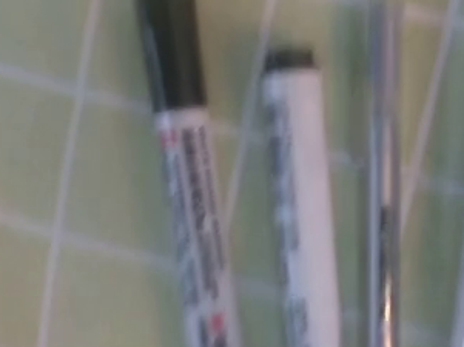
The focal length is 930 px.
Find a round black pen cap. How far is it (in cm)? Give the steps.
Position in the image: (164, 8)
Edge pixels: (142, 50), (200, 44)
Size in pixels = √((200 − 142)² + (50 − 44)²) = 58 px
Physical size ≈ 1.5 cm
Depth = focal length × physical size / size in pixels = 930 × 1.5 / 58 = 24.1 cm
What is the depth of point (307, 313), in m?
0.243
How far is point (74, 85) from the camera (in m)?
0.262
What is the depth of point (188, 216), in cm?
24.6
